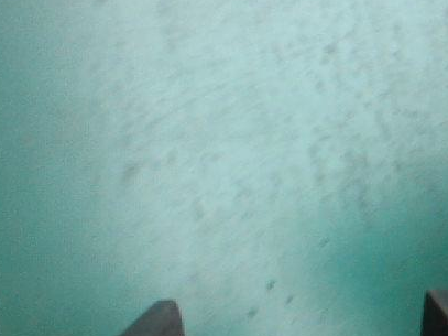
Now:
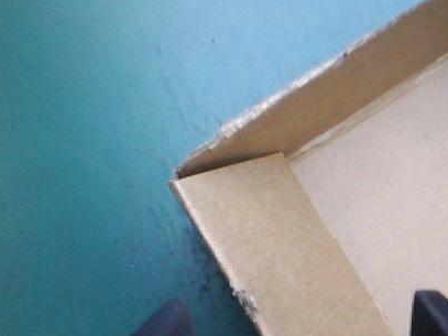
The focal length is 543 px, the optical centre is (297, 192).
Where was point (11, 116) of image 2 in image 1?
out of view
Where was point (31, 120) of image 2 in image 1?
out of view
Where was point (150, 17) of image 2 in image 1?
out of view
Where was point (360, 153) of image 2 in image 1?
out of view
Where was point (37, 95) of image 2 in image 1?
out of view
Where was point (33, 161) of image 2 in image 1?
out of view
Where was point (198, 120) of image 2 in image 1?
out of view
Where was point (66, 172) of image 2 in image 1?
out of view
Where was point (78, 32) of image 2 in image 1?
out of view
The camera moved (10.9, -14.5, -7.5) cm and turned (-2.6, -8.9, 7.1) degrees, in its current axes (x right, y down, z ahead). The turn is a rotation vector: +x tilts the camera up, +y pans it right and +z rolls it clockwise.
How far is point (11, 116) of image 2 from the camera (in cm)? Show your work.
Same point in image 1: out of view, so can't triangulate
Estimated depth ≈ 35.5 cm
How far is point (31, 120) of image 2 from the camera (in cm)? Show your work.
Same point in image 1: out of view, so can't triangulate
Estimated depth ≈ 35.6 cm
